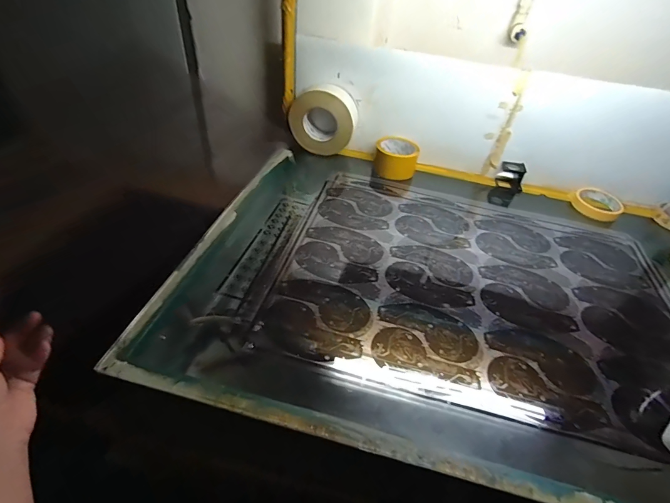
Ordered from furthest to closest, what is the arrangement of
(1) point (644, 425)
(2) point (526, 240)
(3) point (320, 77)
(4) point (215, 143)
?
(4) point (215, 143) → (3) point (320, 77) → (2) point (526, 240) → (1) point (644, 425)

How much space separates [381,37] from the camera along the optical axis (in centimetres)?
86.5

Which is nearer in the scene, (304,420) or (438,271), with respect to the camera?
(304,420)

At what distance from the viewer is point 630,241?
0.676 meters

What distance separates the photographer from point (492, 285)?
1.794 feet

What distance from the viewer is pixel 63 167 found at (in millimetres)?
1222

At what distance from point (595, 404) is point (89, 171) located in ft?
5.078

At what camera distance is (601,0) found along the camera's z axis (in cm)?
78.9

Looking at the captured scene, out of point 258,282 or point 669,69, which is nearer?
point 258,282

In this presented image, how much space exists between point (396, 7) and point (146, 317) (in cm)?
85.0

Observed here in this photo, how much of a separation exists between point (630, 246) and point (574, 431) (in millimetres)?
451

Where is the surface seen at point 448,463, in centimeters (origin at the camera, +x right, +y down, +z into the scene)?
(11.8, 22.0, 36.4)

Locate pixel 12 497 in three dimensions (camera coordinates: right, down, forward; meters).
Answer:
(-0.265, 0.201, 0.288)

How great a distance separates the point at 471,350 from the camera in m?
0.457

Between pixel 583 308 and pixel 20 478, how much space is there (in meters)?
0.694

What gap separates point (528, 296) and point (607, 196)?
41.9 cm

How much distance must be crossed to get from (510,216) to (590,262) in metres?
0.161

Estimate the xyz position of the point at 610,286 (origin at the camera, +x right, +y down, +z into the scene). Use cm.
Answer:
(45.3, 5.8, 57.4)

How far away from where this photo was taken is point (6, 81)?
114.5 centimetres

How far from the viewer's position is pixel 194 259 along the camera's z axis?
538mm

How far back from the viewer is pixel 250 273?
523mm

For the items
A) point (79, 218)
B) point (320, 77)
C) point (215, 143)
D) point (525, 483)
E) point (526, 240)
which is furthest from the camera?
point (79, 218)

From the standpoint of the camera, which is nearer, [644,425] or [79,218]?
[644,425]
